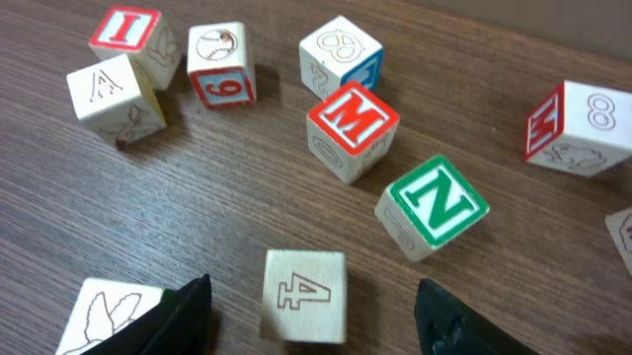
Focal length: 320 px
How far away is the dog-picture cube at 115,103 from the hand's fingertips? Tell me briefly. -> 12.4 cm, roughly.
